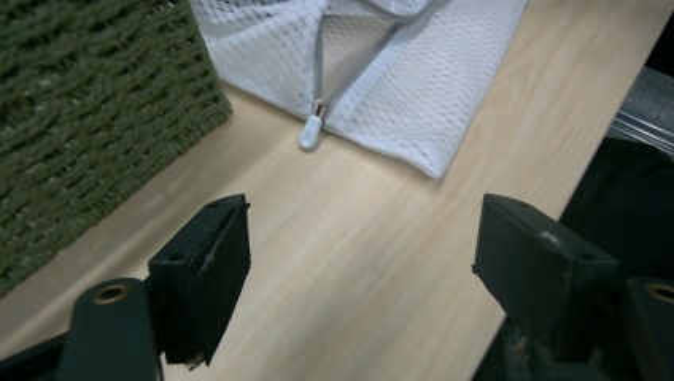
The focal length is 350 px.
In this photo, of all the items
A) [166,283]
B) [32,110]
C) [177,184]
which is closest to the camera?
[166,283]

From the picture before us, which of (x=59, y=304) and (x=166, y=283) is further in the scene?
(x=59, y=304)

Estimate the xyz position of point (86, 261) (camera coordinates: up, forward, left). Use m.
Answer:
(-0.034, 0.167, 0.122)

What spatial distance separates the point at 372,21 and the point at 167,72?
0.519ft

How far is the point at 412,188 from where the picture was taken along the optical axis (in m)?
0.193

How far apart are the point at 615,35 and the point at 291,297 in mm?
313

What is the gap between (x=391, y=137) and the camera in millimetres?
203

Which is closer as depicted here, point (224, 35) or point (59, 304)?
point (59, 304)

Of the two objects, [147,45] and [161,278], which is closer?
[161,278]

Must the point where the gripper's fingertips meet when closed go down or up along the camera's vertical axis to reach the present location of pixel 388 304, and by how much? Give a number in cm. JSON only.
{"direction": "down", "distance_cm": 4.5}

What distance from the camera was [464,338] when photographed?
152mm

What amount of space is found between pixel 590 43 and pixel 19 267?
1.266 ft

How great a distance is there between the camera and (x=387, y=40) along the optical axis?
0.246 metres

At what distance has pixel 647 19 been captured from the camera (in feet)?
0.915

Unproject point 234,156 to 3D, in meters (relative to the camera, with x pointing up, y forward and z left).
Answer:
(0.020, 0.202, 0.060)

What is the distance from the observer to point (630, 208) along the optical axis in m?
0.192

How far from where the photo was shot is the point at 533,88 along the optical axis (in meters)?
0.236

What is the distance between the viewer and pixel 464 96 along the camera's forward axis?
22.5 cm

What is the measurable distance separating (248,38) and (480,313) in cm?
22.0

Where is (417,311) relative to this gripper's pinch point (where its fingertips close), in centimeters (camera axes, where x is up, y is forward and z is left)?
(-4.8, 4.4, -2.7)

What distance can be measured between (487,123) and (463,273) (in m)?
0.104

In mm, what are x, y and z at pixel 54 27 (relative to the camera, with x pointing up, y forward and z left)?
(58, 122, 100)

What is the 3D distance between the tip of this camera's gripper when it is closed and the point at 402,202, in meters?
0.079

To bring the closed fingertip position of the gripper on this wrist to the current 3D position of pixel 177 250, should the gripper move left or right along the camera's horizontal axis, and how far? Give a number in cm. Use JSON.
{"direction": "left", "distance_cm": 4.2}

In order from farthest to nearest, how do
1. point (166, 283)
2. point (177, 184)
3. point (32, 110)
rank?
1. point (177, 184)
2. point (32, 110)
3. point (166, 283)

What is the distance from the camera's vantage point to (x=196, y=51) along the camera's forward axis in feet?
0.567

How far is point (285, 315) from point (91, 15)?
143mm
